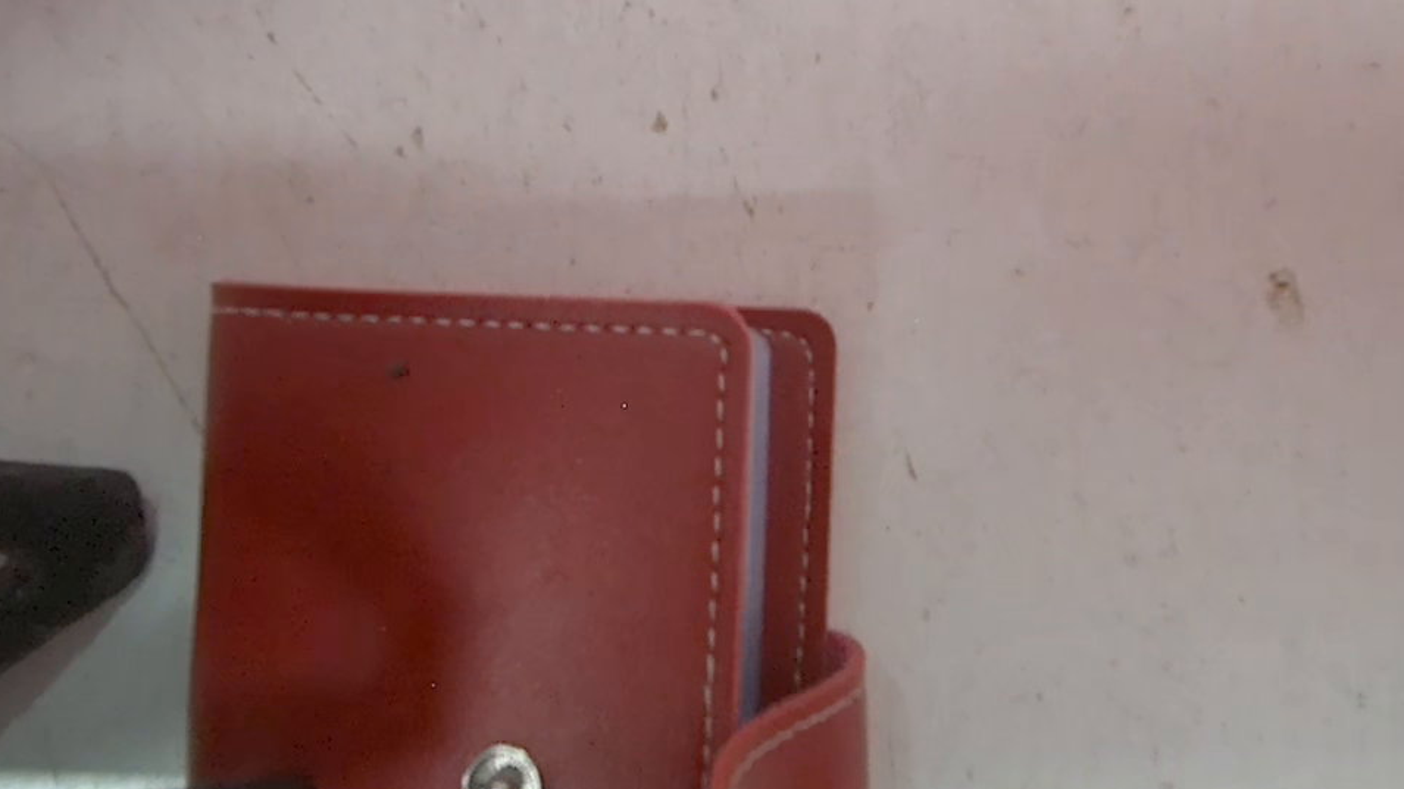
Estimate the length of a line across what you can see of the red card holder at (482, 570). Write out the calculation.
Actual size ≈ 8.0 cm
Edge pixels: (192, 740), (865, 767)
Size in the image = √((865 - 192)² + (767 - 740)²) = 674 px
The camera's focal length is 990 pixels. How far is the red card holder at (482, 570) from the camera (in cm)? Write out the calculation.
Distance from the camera = focal length × actual size / size in the image = 990 × 8.0 / 674 = 11.8 cm
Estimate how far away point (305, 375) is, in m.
0.116
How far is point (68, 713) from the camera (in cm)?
13.7
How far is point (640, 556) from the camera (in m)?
0.109
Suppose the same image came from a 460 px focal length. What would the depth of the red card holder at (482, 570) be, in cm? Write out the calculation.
Distance from the camera = focal length × actual size / size in the image = 460 × 8.0 / 674 = 5.5 cm
